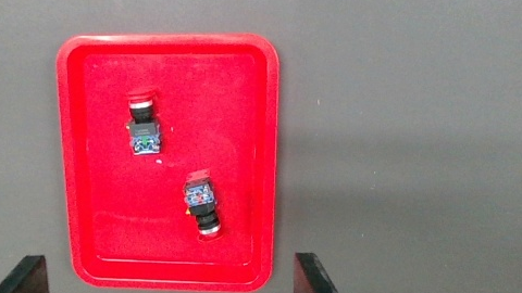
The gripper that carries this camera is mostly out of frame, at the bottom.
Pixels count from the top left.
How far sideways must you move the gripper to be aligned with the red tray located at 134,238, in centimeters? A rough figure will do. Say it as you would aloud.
eight centimetres to the left

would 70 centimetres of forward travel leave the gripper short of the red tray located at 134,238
nope

